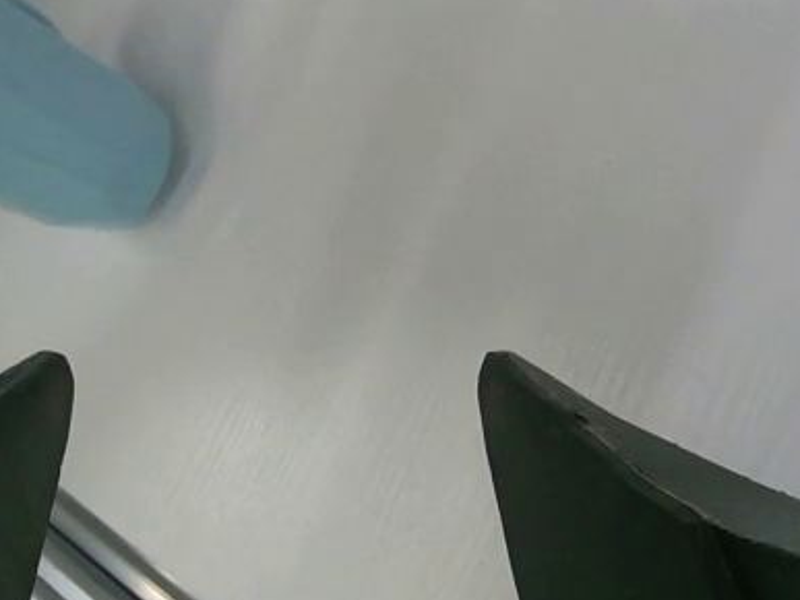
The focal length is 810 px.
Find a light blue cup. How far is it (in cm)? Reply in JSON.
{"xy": [48, 135], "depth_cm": 33.2}
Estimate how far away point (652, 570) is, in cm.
8.0
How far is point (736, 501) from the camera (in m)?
0.081
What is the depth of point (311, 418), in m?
0.336
